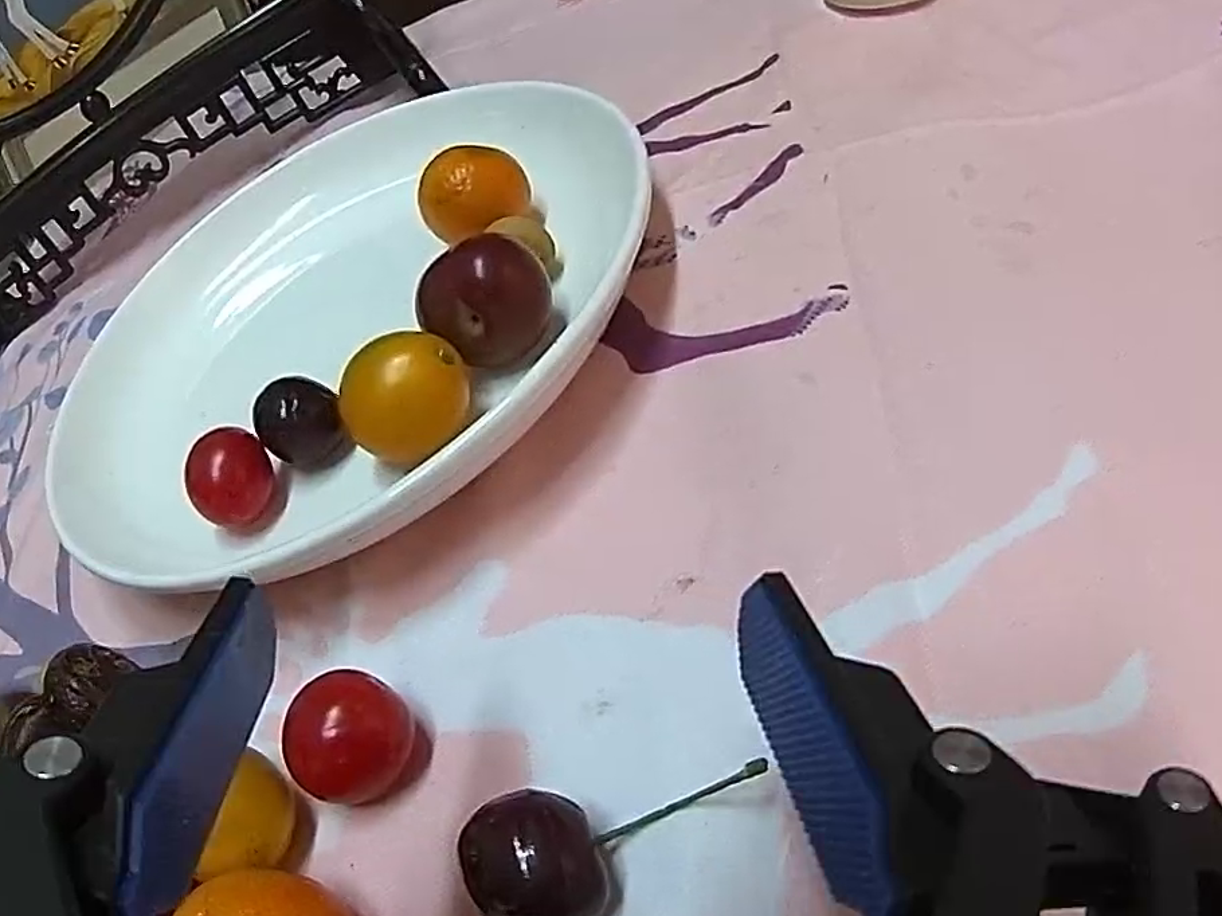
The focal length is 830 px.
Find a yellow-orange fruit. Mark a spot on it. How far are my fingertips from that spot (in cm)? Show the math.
Where the fingertips would meet: at (520, 606), depth ≈ 12.9 cm
Yellow-orange fruit: at (406, 395), depth ≈ 22.1 cm
Ahead = object depth − fingertip depth = 22.1 − 12.9 = 9.2 cm
Right of the fingertips ≈ -3.0 cm
Down from the fingertips ≈ -3.2 cm
Total distance = √(ahead² + right² + down²) = √(9.2² + (-3.0)² + (-3.2)²) = 10.2 cm
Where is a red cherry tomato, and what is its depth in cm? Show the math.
Pixel: (228, 476)
Edge pixels: (199, 437), (263, 527)
Size in the image = √((263 − 199)² + (527 − 437)²) = 110 px
Physical size ≈ 3.4 cm
Depth = focal length × physical size / size in the image = 830 × 3.4 / 110 = 25.7 cm
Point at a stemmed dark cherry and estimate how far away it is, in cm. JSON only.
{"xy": [532, 860], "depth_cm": 13.1}
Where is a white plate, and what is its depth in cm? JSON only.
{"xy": [200, 335], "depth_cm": 36.0}
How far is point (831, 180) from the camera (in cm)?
25.5
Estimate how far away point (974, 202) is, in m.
0.219
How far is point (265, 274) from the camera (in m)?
0.372
